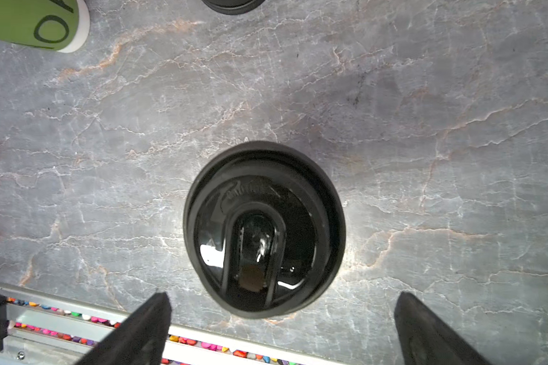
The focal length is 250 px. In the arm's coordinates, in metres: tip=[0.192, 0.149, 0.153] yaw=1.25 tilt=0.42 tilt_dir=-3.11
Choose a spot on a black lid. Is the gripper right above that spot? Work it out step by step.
Black lid: pixel (265, 235)
Spot straight below the gripper: (288, 281)
Error right in the image ≈ -0.011 m
Error up in the image ≈ 0.021 m
Image right, in the arm's axes = (cos(yaw), sin(yaw)) = (cos(1.25), sin(1.25)) = (0.315, 0.949)
Image up, in the arm's axes = (-sin(yaw), cos(yaw)) = (-0.949, 0.315)
Move = error right × image right + error up × image up = -0.011 × (0.315, 0.949) + 0.021 × (-0.949, 0.315) = (-0.023, -0.004) m
Target = tip + move = (0.192, 0.149) + (-0.023, -0.004) = (0.169, 0.145) m
Length of the move = √((-0.023)² + (-0.004)²) = 0.023 m
Lined up (within 0.02 m)? 0.023 ≥ 0.02, so no
